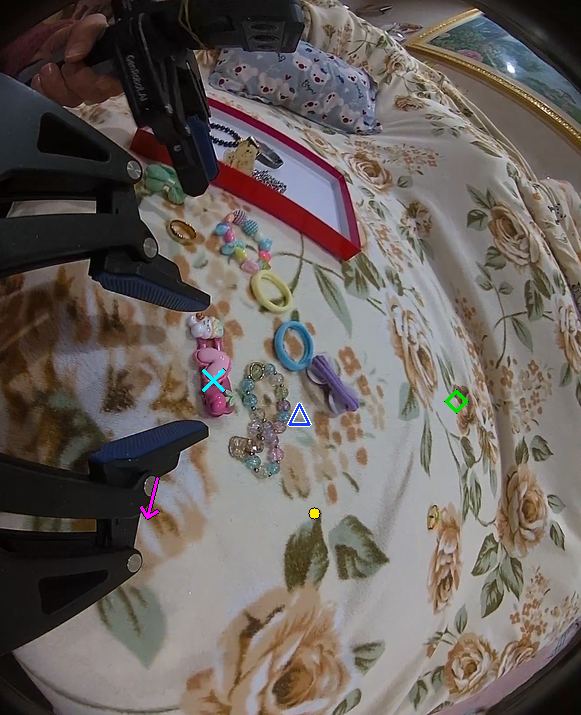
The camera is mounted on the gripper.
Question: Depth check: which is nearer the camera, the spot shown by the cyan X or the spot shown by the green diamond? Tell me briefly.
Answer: Should be the spot shown by the cyan X.

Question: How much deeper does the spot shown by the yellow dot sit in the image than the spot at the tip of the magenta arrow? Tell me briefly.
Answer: Just about 0.06 metres.

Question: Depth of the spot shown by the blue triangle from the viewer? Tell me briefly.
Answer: Roughly 0.18 metres from the viewpoint.

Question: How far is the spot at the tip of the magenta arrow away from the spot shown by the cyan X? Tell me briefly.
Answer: It's about 0.08 metres.

